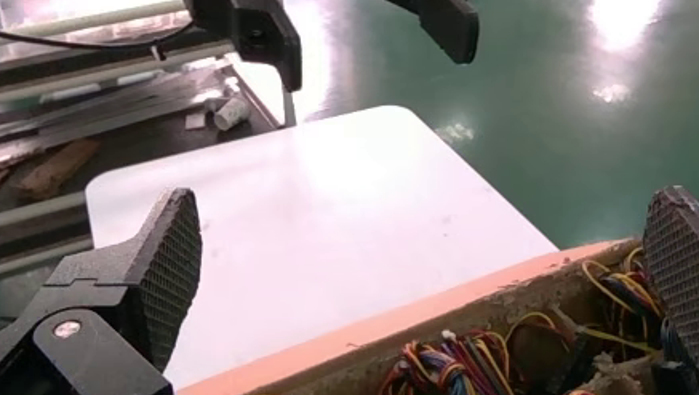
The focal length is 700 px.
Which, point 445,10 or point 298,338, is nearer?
point 445,10

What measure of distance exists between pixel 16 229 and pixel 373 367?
1.258 meters

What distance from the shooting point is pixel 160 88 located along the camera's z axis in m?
2.003

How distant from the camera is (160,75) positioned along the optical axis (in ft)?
6.762

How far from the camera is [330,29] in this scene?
3.176 m

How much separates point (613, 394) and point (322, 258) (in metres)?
0.530

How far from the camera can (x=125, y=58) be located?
1355 millimetres

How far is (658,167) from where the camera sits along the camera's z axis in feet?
7.111

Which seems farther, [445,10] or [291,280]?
[291,280]

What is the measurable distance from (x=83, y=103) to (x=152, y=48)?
732 mm

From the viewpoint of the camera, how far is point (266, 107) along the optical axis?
1.769 metres

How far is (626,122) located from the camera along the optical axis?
238.9cm

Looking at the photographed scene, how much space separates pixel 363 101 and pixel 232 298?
1.816 metres

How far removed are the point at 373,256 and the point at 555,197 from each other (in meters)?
1.293

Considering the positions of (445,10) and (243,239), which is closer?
(445,10)

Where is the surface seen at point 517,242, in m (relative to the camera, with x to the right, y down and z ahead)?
(0.228, 0.060, 0.942)

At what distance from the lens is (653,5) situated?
10.603 feet

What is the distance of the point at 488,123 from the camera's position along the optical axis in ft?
7.967

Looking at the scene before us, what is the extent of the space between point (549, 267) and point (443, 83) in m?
2.250

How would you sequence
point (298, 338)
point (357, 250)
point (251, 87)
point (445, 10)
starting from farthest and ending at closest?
point (251, 87)
point (357, 250)
point (298, 338)
point (445, 10)

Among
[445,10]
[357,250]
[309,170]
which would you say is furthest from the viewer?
[309,170]

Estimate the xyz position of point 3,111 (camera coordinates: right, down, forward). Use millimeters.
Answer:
(-954, -240, 1946)

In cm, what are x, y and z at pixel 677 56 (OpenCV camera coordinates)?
(134.2, -57.6, 277.8)
